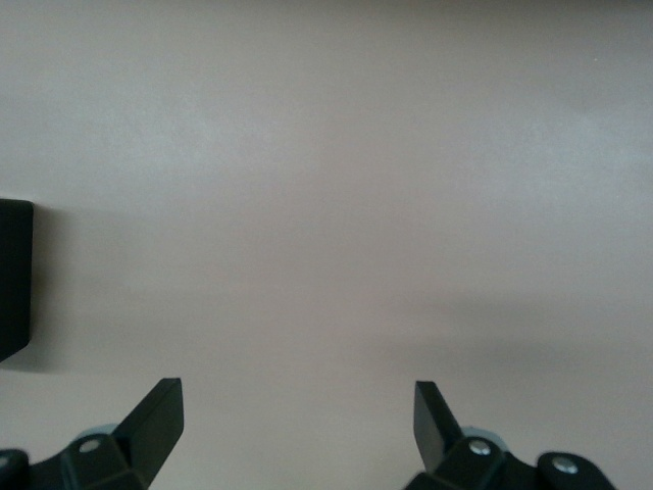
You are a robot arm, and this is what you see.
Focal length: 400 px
Query: Camera distance of the surface at (261,345) (inches)? Roughly is fine. Reply in plain English.
Result: Around 23 inches.
Query: Compare the depth of the surface at (429,412) and the surface at (604,271); which is closer to the camera? Reply in plain English.
Result: the surface at (429,412)
Query: Estimate the distance between the camera and the surface at (253,211). Answer in inches. Roughly is fine. Reply in plain English.
Result: About 22 inches.
Query: Please tell me the depth of the surface at (197,26) as seen from the camera. Answer in inches. Roughly is fine. Reply in plain English.
Result: Close to 21 inches.
